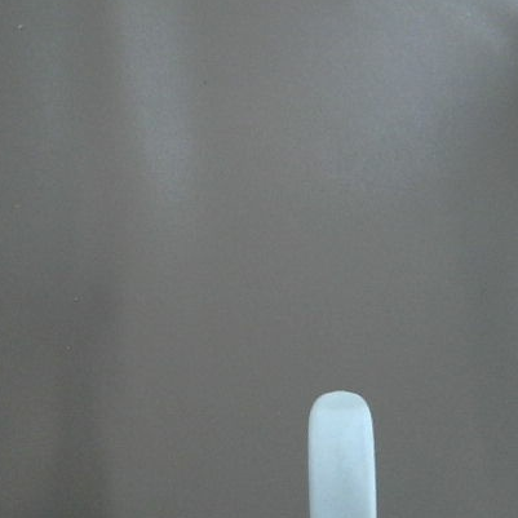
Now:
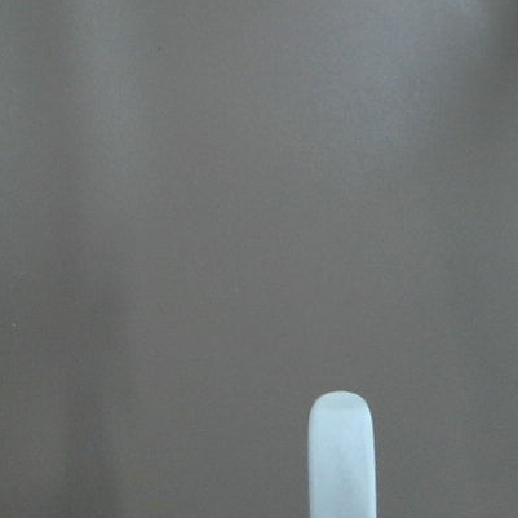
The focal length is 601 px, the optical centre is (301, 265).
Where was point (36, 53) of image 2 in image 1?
[90, 85]
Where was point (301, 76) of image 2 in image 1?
[338, 110]
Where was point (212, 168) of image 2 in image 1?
[253, 196]
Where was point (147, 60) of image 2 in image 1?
[193, 92]
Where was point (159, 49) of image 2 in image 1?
[204, 82]
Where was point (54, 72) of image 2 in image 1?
[106, 103]
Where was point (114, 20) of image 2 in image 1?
[162, 53]
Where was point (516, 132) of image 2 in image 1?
out of view
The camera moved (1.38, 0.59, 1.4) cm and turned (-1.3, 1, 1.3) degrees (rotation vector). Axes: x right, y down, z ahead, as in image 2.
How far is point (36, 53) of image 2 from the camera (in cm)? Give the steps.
In image 1: (90, 85)
Lens distortion: small
Without the rotation = (90, 85) rotated by (1.3, -1, -1.3) degrees = (72, 74)
Disparity in x = 72 − 36 = 36 px
Pixels from centre = 72 − 301 = -229 px
Depth = (focal length × move right − pixels from centre × move ahead) ÷ disparity = (601 × 1.38 − (-229) × 1.4) ÷ 36 = (829.38 − (-320.6)) ÷ 36 = 1149.98 ÷ 36 = 31.9 cm
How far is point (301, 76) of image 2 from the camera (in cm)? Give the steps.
In image 1: (338, 110)
Lens distortion: small
Without the rotation = (338, 110) rotated by (1.3, -1, -1.3) degrees = (324, 95)
Disparity in x = 324 − 301 = 23 px
Pixels from centre = 324 − 301 = 23 px
Depth = (focal length × move right − pixels from centre × move ahead) ÷ disparity = (601 × 1.38 − 23 × 1.4) ÷ 23 = (829.38 − 32.2) ÷ 23 = 797.18 ÷ 23 = 34.7 cm
